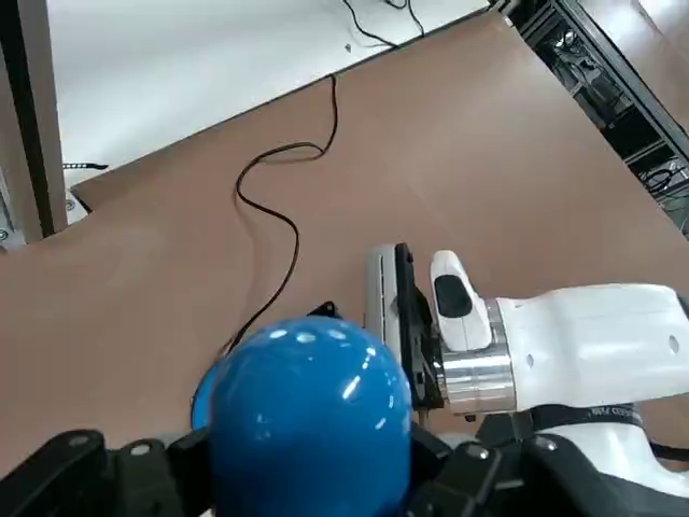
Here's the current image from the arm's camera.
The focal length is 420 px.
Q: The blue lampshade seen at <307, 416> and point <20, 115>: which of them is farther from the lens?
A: point <20, 115>
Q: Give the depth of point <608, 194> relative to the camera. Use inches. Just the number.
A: 40.1
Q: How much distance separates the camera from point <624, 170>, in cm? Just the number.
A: 112.8
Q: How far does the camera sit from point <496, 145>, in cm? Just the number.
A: 85.1
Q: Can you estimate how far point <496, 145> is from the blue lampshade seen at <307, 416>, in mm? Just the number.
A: 858
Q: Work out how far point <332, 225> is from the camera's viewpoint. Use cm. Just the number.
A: 56.1
